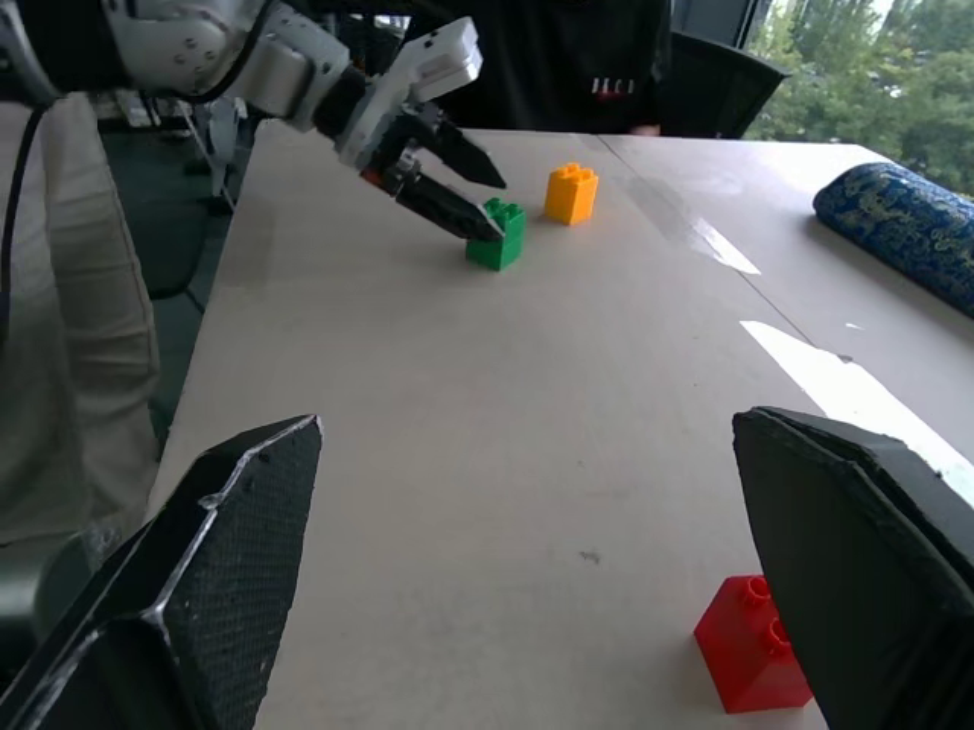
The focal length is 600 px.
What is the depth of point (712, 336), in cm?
39.3
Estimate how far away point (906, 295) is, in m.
0.47
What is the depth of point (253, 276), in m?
0.39
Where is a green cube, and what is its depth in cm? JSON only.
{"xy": [495, 254], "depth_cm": 42.2}
